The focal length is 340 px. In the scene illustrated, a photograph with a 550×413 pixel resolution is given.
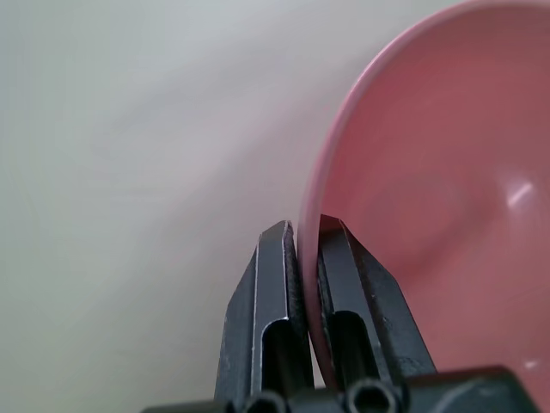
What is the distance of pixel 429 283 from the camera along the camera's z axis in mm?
126

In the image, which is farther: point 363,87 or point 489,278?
point 489,278

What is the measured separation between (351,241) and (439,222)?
0.223 feet

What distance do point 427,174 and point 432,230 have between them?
0.069ft

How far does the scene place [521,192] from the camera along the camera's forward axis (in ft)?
0.431

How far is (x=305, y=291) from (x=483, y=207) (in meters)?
0.098

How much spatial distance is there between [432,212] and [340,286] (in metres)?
0.076

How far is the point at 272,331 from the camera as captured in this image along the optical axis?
62 mm

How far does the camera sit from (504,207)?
0.437 ft

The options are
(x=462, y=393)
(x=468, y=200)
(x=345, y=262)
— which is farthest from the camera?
(x=468, y=200)

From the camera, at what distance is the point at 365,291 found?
65 millimetres

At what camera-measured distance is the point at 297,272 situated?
0.075 m

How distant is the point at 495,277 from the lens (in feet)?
0.430

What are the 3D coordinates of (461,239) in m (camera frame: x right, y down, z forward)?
(0.074, 0.013, 0.130)

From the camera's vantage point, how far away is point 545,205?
0.128 m

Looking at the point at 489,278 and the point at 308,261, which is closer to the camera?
the point at 308,261

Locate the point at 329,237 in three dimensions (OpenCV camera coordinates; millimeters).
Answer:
(13, 7, 76)
